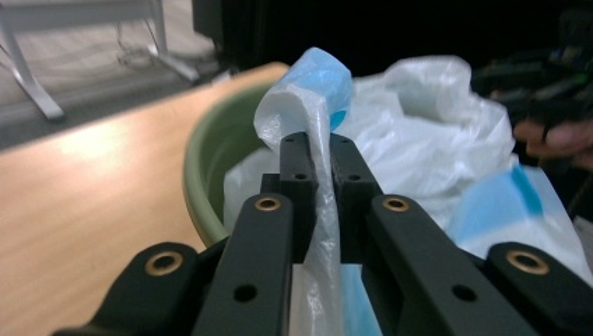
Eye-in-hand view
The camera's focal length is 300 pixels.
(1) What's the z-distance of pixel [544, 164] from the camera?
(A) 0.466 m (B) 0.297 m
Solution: (B)
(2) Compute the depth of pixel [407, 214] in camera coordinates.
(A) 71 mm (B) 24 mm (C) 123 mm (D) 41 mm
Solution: (A)
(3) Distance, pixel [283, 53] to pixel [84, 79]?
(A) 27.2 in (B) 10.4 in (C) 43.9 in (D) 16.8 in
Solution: (C)
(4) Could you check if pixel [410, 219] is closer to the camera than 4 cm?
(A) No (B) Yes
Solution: (A)
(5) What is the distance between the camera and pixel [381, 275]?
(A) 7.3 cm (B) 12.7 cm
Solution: (A)
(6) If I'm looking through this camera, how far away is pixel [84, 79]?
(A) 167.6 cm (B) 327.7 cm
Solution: (A)
